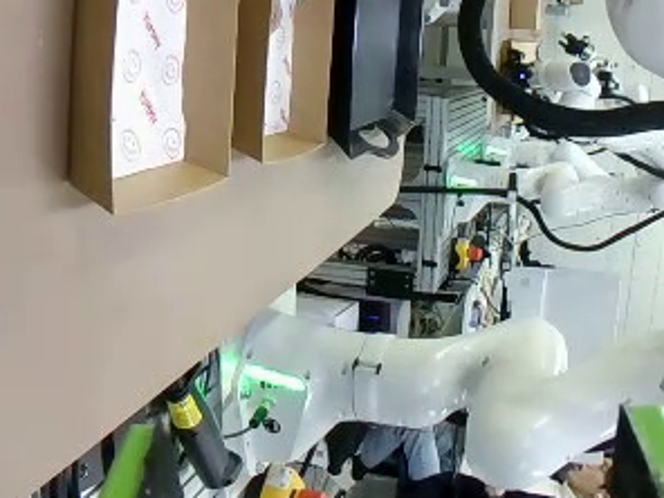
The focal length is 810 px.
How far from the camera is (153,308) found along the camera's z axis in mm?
490

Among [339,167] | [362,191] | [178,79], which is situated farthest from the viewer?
[362,191]

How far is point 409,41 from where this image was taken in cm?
96.7

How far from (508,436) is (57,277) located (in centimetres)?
60.5

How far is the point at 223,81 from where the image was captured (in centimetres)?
49.5

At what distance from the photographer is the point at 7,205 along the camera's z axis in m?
0.349

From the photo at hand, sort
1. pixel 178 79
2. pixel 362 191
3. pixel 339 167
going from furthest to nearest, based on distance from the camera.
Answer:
1. pixel 362 191
2. pixel 339 167
3. pixel 178 79

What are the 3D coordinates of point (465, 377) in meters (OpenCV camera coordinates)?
(0.158, 0.157, 0.964)

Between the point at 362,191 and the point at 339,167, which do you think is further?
the point at 362,191

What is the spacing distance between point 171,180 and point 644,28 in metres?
0.359

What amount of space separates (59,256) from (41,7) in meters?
0.121

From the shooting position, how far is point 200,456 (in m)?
0.850

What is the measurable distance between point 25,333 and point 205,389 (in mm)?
488

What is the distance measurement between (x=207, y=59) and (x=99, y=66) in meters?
0.128

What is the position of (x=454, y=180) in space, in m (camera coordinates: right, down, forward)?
(0.384, -0.214, 2.537)

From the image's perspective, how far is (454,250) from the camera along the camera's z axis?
280.8 cm

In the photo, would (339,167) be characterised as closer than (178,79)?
No

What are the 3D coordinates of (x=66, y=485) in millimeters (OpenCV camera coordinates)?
(-226, 202, 648)

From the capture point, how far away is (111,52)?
0.364 metres

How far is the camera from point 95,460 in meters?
0.687

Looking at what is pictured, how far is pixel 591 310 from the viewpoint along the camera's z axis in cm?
237.5

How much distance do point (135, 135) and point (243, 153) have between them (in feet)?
0.382
